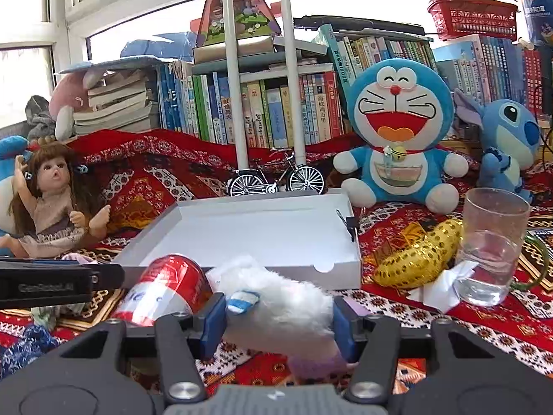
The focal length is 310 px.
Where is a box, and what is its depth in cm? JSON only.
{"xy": [295, 233], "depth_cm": 44.2}
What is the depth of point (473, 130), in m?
0.509
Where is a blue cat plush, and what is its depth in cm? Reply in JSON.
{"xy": [400, 105], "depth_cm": 40.7}
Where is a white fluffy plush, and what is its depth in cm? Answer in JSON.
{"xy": [291, 318], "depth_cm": 13.3}
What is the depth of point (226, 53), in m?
0.522
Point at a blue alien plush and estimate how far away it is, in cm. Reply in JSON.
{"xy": [510, 129], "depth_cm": 40.8}
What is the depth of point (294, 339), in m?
0.133
